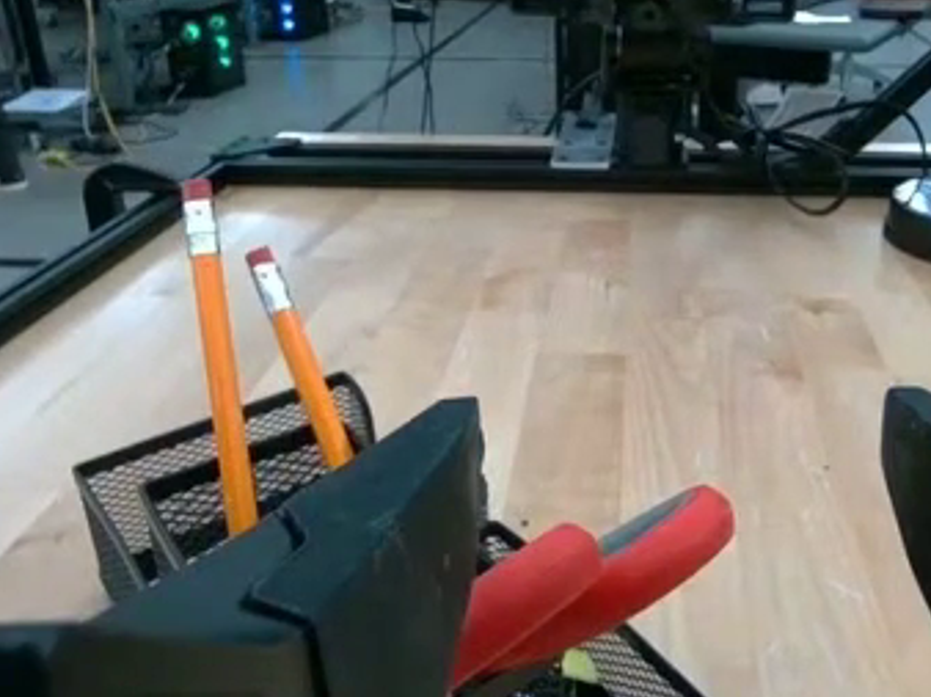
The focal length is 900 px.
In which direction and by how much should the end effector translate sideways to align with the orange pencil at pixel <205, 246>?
Left 11.3 cm

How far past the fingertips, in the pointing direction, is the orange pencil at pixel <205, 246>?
12.5 cm

